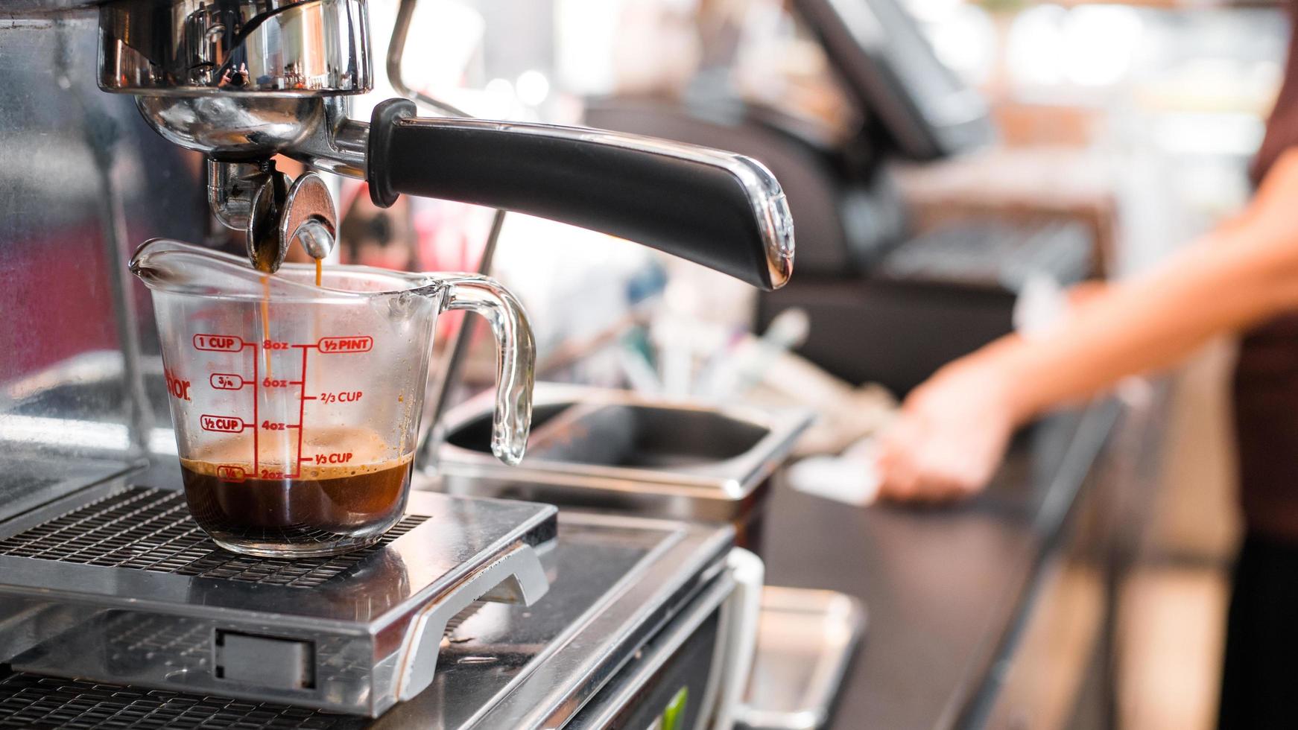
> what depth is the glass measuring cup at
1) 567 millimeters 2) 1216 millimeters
1
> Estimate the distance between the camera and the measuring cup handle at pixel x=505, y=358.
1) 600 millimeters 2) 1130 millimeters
1
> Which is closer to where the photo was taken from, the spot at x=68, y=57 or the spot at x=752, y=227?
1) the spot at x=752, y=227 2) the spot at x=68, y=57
1
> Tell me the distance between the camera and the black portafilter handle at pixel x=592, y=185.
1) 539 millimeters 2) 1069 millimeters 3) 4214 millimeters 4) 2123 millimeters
1
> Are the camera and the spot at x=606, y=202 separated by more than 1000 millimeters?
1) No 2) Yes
1
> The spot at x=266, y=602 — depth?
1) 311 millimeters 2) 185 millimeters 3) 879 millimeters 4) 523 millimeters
4
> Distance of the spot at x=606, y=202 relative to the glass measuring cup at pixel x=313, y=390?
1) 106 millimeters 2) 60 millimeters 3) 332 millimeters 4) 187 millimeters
1
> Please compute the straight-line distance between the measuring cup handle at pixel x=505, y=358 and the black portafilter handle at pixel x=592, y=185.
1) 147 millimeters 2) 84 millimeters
2
